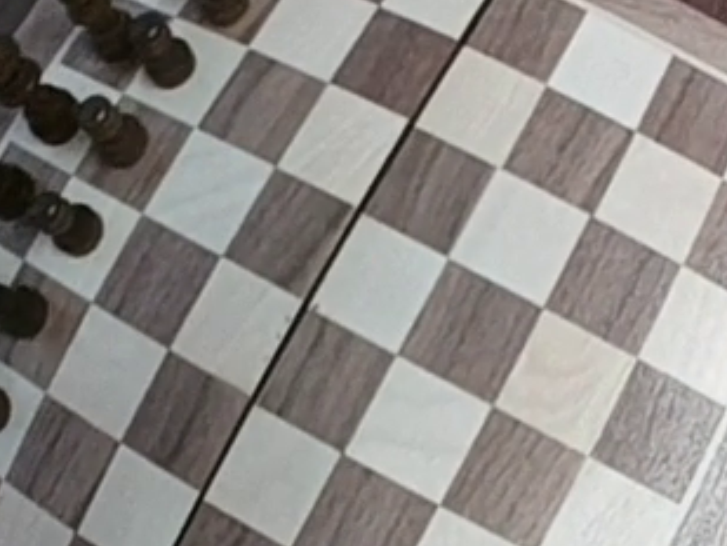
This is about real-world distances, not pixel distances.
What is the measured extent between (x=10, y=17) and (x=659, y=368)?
0.888 ft

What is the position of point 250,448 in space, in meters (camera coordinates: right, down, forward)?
(-0.032, 0.048, 0.214)

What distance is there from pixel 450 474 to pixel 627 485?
4.9cm

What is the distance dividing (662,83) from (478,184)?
0.07 metres

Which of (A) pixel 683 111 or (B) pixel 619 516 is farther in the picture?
(A) pixel 683 111

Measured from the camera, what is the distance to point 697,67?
8.90 inches

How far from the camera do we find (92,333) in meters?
0.23

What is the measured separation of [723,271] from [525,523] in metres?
0.09

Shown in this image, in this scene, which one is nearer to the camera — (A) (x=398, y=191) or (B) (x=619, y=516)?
(B) (x=619, y=516)

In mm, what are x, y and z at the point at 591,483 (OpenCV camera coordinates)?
(62, 57, 203)

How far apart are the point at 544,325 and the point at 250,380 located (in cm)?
8.3

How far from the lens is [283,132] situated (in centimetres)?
23.4

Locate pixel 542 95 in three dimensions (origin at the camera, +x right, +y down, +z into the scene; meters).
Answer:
(0.052, -0.053, 0.228)

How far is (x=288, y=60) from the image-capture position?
240 millimetres

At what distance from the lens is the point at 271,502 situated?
210 mm

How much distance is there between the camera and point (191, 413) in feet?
0.72

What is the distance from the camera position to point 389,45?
9.34 inches

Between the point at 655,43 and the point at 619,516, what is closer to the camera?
the point at 619,516

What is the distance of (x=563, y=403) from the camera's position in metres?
0.21

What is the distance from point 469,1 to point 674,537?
0.562 ft

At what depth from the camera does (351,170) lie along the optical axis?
229 millimetres
